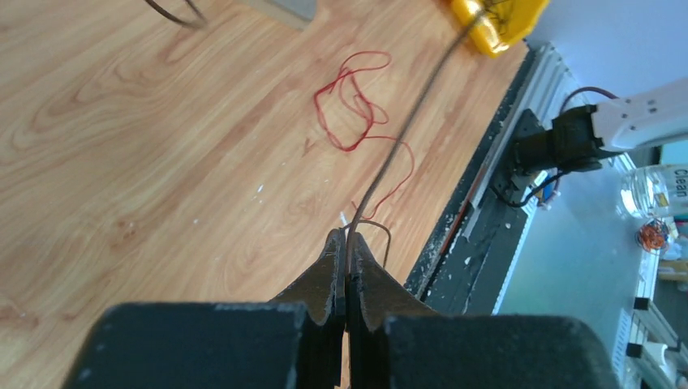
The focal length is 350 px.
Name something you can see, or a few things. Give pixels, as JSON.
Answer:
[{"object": "yellow bin", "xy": [495, 24]}, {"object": "cable", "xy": [388, 160]}]

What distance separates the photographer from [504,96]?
624 millimetres

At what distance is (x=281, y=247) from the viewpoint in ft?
1.197

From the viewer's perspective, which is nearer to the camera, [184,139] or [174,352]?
[174,352]

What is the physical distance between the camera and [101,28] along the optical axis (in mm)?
307

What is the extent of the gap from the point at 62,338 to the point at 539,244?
2.101 ft

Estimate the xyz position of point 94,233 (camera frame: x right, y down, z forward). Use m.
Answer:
(-0.209, 0.029, 0.283)

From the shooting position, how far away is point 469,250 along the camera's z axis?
0.508 metres

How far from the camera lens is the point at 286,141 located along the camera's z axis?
38.5 cm

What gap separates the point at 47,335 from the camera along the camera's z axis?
10.20 inches

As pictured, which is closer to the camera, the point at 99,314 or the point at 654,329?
the point at 99,314

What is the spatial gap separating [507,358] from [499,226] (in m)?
0.561

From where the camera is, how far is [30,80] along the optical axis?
0.276 metres

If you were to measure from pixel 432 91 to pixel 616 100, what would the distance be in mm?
235

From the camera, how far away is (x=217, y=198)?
1.109 feet

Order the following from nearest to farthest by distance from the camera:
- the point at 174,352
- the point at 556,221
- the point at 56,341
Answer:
the point at 174,352, the point at 56,341, the point at 556,221

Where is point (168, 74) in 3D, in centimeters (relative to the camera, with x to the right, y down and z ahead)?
(-17.3, -11.7, 33.1)

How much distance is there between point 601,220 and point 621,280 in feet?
0.453
